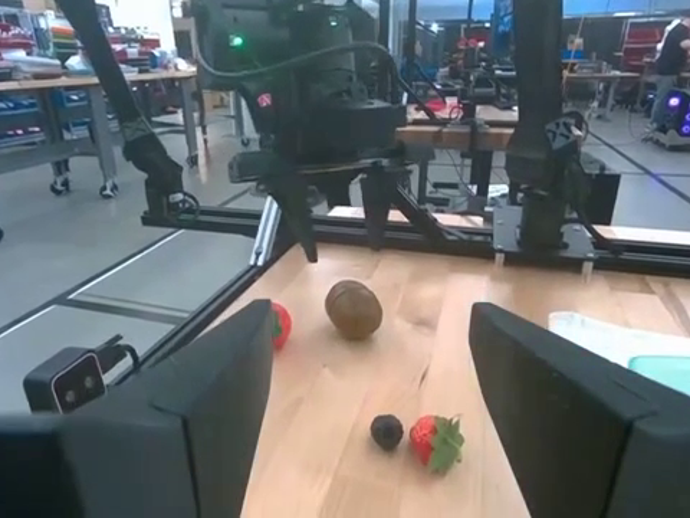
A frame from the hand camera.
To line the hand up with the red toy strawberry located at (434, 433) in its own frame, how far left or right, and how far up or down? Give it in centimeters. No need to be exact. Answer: Right 6 cm, then down 17 cm.
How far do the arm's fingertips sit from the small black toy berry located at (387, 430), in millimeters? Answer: 246 mm.
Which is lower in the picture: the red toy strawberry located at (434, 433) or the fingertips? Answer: The red toy strawberry located at (434, 433).
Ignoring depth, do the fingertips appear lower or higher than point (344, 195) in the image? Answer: Lower.
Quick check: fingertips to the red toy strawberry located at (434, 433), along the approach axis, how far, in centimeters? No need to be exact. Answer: 15 cm.
